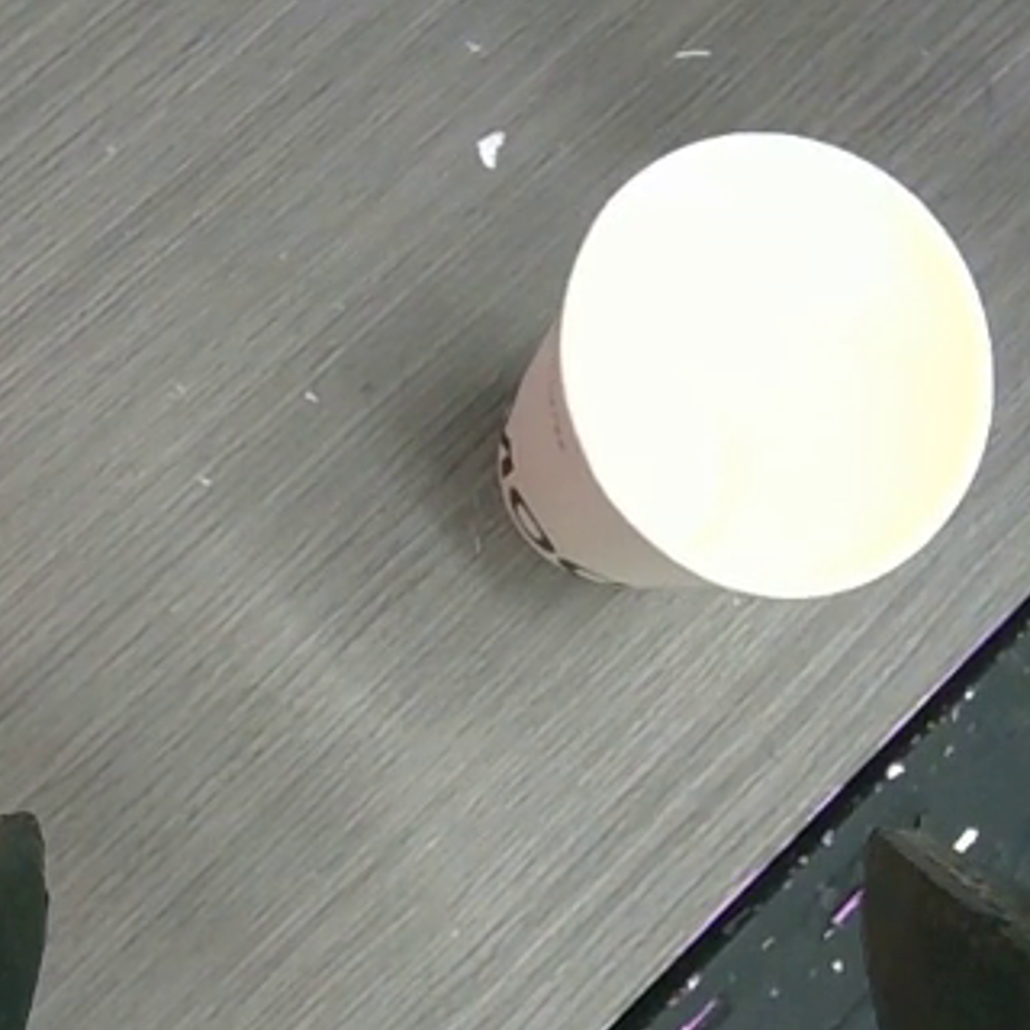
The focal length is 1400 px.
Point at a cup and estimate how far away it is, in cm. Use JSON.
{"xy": [751, 410], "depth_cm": 26.2}
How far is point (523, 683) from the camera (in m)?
0.364
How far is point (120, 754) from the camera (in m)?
0.342
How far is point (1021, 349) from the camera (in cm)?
39.8
